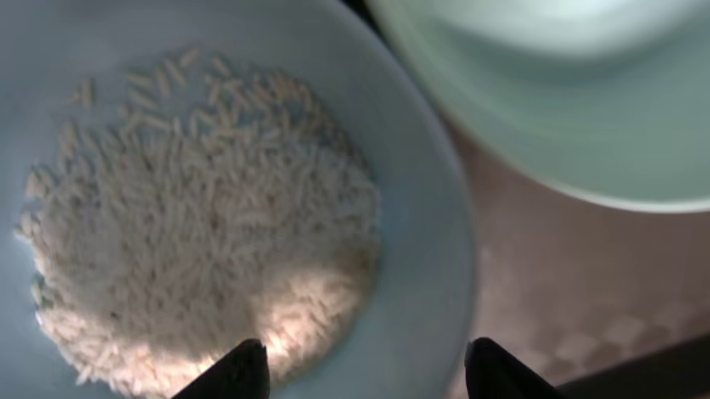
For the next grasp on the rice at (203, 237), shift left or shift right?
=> Left!
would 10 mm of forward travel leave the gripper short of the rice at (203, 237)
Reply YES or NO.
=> YES
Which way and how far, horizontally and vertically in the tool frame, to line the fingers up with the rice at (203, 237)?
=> Left by 43 mm, up by 20 mm
